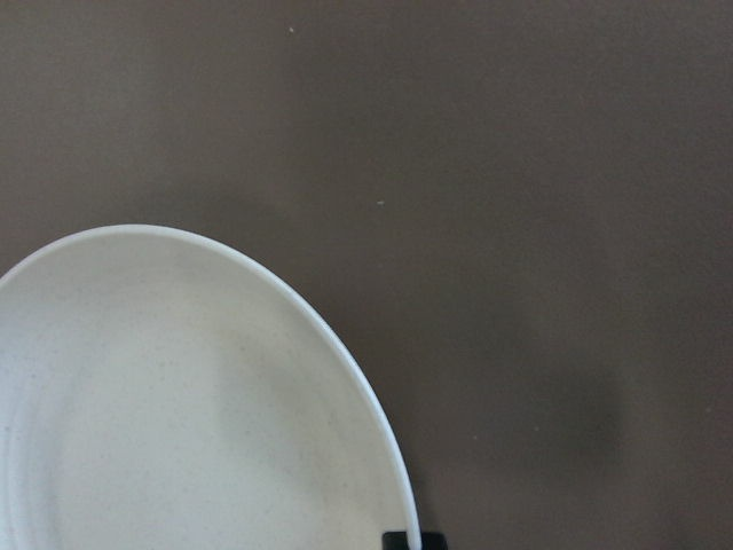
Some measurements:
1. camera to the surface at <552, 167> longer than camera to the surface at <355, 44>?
No
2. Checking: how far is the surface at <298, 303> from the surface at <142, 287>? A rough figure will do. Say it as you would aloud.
Six centimetres
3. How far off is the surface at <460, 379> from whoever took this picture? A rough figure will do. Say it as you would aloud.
Nineteen centimetres
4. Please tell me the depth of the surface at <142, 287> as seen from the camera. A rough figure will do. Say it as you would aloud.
Twenty centimetres
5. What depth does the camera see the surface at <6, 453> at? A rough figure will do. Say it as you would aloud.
Twenty-two centimetres
